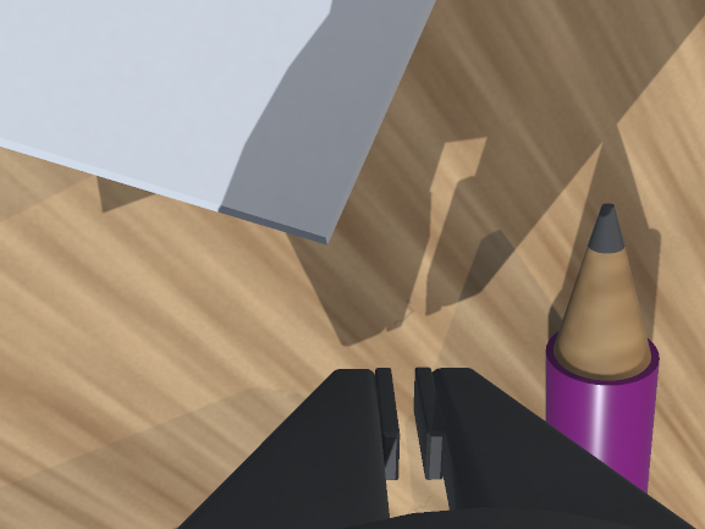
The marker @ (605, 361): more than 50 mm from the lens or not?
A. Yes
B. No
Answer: A. Yes
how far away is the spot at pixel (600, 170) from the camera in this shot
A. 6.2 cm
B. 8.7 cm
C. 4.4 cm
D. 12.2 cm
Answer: D. 12.2 cm
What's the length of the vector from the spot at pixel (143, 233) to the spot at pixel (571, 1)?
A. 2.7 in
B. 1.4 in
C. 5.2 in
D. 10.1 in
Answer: A. 2.7 in
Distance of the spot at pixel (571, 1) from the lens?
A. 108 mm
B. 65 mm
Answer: A. 108 mm
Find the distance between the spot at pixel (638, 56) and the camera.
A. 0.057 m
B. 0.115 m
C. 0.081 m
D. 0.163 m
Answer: B. 0.115 m
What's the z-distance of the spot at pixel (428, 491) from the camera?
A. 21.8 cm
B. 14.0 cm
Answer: B. 14.0 cm
